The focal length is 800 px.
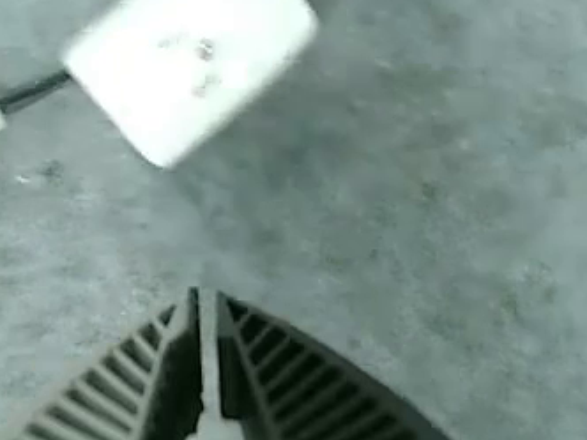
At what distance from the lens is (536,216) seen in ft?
0.618

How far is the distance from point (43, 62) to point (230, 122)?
0.154ft

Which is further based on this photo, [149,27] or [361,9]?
[361,9]

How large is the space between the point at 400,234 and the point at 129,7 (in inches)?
3.13

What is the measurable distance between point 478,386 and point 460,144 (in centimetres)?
5.6

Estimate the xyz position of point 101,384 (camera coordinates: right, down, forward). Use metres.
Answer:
(-0.024, 0.021, 0.102)

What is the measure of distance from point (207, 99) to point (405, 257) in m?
0.059

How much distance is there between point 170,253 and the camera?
0.185 metres

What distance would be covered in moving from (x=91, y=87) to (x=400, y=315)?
0.282 ft

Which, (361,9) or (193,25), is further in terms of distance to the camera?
(361,9)

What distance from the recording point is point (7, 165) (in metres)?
0.186

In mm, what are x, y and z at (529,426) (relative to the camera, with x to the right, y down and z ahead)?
(53, 46, 184)

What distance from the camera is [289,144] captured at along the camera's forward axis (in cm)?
18.8

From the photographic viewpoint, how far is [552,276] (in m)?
0.187

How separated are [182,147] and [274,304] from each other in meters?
0.043

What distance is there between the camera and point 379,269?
0.611 feet

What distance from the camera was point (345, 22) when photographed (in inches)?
7.53

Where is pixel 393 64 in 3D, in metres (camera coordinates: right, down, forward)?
(0.024, -0.038, 0.191)

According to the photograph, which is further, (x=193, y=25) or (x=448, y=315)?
(x=448, y=315)

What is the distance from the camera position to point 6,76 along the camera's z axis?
0.617 ft

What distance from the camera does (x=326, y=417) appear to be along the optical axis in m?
0.098
